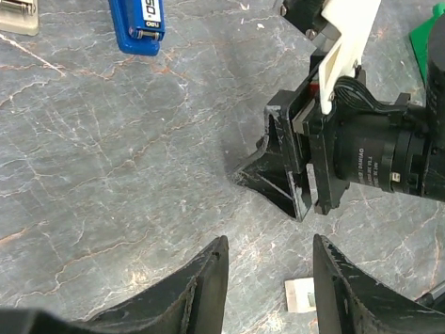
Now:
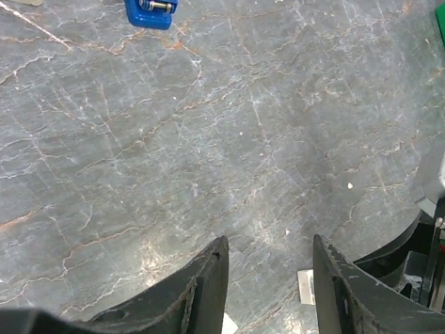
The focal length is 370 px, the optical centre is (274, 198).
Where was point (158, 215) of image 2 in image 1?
[148, 230]
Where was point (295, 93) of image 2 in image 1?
hidden
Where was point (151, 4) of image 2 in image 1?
[140, 32]
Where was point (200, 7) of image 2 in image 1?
[186, 34]
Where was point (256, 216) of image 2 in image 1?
[242, 230]
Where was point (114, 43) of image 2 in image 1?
[105, 69]
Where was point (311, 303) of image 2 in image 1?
[300, 312]
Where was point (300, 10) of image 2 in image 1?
[281, 36]
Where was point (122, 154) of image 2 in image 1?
[113, 173]
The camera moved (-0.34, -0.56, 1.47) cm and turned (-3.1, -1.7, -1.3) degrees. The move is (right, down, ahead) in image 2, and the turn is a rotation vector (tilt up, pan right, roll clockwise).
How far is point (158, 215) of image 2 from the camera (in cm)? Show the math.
Match in image 1: (148, 230)
Lens distortion: small
With the camera's turn undone = (148, 230) rotated by (3.1, 1.7, 1.3) degrees = (160, 207)
Shift in y = 207 - 215 = -8 px, too small to triangulate
Estimated depth ~ 27.0 cm
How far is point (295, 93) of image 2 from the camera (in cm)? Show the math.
Match in image 1: hidden, so can't triangulate
Estimated depth ~ 36.5 cm
